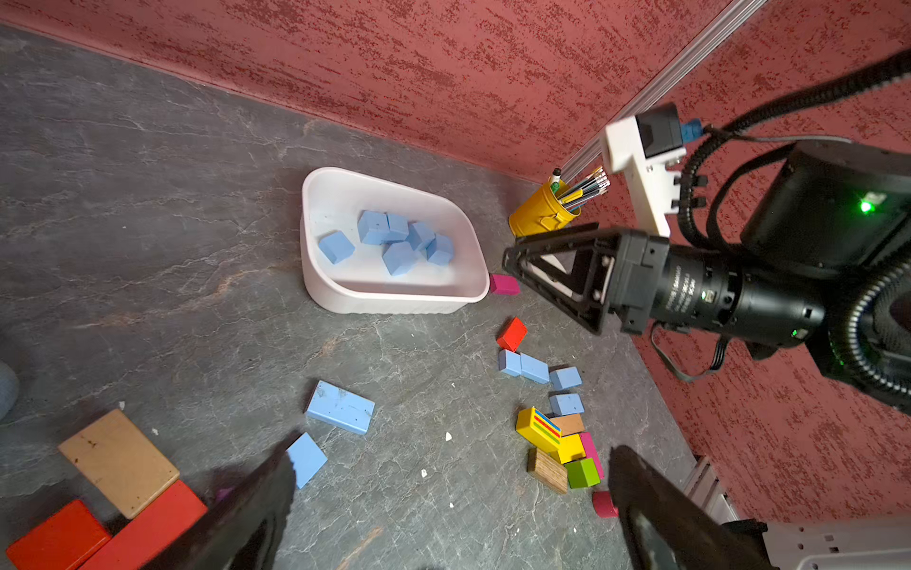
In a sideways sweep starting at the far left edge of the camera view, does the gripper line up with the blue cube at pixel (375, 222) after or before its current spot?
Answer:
before
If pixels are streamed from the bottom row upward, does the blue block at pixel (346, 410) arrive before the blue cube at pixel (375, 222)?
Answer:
yes
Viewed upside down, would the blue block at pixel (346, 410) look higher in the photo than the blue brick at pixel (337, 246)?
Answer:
yes
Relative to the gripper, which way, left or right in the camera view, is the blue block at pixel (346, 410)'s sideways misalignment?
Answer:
left
